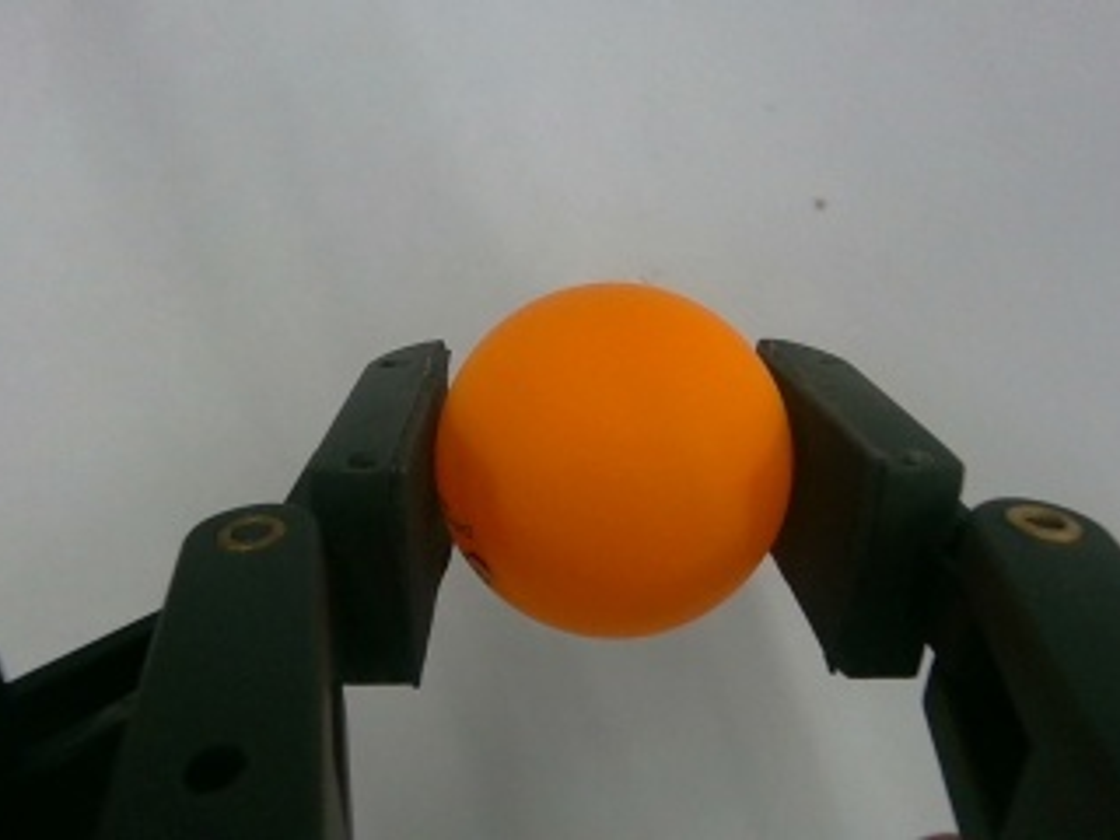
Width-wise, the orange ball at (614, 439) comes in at 41 millimetres.
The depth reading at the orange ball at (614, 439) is 84 millimetres.
